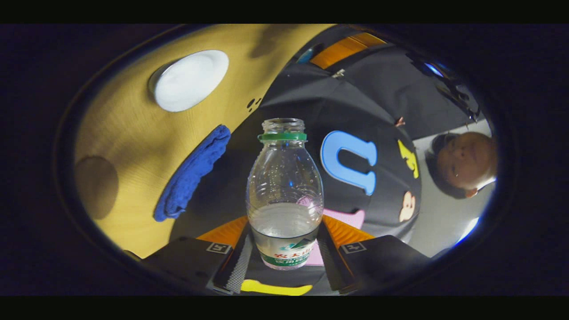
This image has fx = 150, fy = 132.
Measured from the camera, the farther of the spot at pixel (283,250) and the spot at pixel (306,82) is the spot at pixel (306,82).
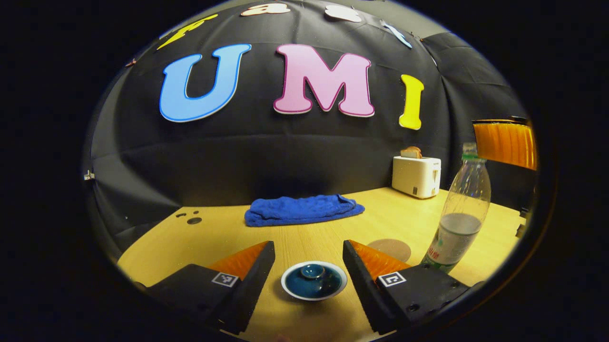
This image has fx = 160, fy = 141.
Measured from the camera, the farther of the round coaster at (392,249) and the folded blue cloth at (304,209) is the folded blue cloth.
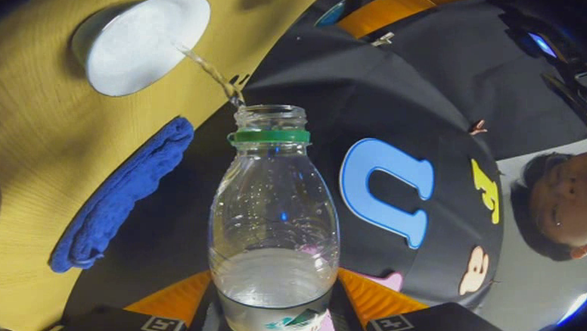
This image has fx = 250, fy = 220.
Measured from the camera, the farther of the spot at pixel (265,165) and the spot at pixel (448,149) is the spot at pixel (448,149).
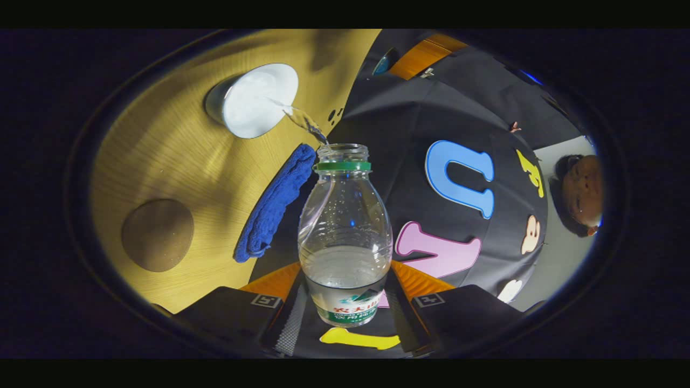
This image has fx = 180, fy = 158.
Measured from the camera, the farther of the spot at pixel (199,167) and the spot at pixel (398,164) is the spot at pixel (398,164).
